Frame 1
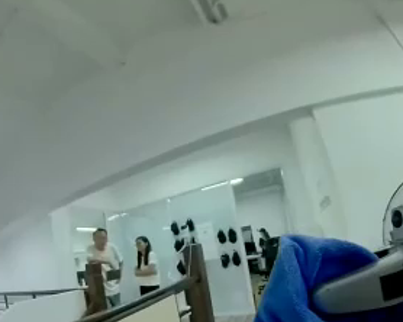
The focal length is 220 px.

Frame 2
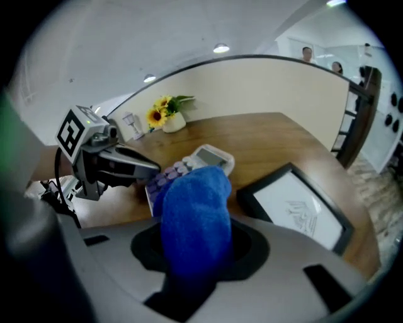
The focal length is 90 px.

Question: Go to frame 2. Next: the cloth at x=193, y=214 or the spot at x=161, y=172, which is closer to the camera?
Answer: the cloth at x=193, y=214

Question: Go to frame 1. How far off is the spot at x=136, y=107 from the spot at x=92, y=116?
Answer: 2.3 feet

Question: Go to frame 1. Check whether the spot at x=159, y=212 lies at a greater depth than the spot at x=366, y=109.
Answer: yes

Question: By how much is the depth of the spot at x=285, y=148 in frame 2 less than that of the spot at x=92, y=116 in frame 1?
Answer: 8.0 feet

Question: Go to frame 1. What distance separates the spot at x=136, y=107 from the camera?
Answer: 7.7 feet

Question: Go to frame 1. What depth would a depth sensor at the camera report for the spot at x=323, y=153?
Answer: 5.5 feet

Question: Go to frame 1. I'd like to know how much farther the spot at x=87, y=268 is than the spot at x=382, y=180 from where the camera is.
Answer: 2.7 feet

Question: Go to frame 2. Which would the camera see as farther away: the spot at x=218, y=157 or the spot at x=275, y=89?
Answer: the spot at x=275, y=89

